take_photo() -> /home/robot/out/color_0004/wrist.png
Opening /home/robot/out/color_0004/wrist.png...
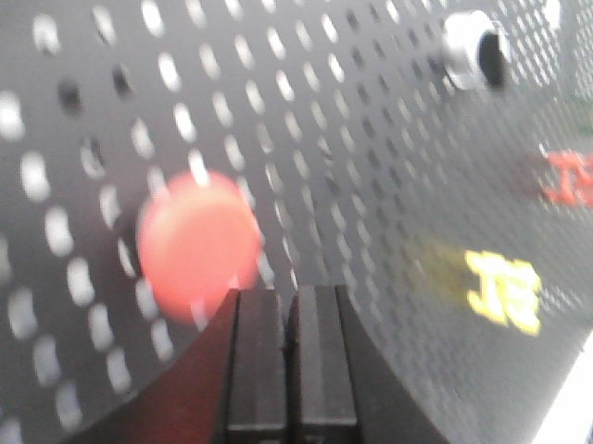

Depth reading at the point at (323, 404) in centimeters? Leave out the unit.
7.1

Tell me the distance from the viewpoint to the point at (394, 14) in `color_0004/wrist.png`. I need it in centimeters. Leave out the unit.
22.6

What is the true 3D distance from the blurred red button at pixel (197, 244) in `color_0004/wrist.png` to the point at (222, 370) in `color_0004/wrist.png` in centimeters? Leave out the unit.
6.8

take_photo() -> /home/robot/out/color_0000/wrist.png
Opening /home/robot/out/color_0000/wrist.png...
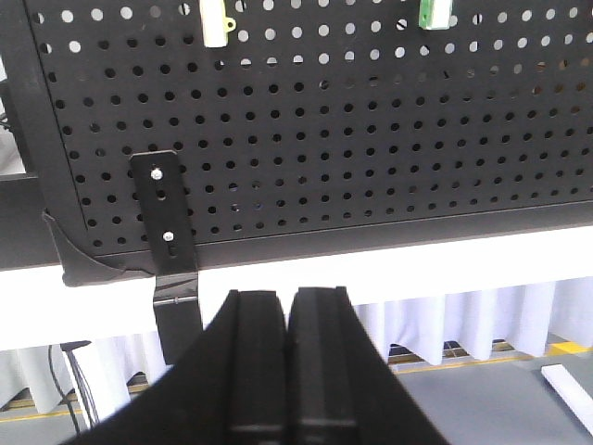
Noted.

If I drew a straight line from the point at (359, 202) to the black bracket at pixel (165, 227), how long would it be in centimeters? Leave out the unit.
13.7

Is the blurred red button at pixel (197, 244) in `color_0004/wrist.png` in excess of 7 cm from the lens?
yes

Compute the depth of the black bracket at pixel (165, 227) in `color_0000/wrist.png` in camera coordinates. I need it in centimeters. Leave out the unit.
31.2

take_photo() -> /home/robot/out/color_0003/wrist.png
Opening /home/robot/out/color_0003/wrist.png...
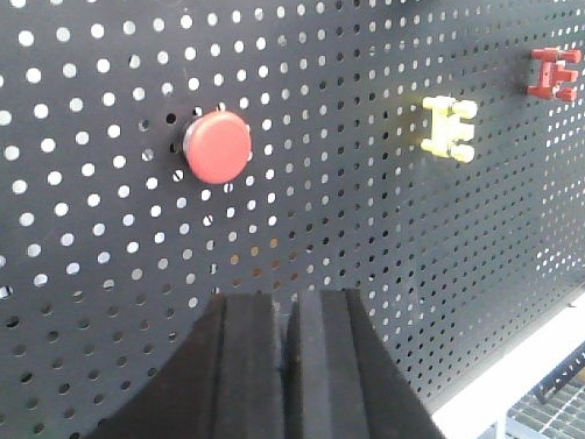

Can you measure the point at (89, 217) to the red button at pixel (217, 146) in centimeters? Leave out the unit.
7.3

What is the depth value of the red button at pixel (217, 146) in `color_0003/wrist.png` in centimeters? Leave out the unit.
29.6

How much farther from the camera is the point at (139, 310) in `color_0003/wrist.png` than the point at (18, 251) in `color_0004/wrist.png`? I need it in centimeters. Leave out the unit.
19.4

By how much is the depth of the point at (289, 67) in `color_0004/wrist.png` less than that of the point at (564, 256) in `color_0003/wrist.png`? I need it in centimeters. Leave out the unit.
51.4

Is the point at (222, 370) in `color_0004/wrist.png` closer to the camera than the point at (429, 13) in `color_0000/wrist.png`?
yes

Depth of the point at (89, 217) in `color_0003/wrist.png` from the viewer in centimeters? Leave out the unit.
28.7

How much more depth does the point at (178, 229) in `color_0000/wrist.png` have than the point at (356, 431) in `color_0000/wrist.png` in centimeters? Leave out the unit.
24.8

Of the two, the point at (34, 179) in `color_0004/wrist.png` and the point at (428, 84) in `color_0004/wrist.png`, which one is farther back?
point at (428, 84) in `color_0004/wrist.png`

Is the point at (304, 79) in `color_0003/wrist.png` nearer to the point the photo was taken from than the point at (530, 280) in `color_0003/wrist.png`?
yes

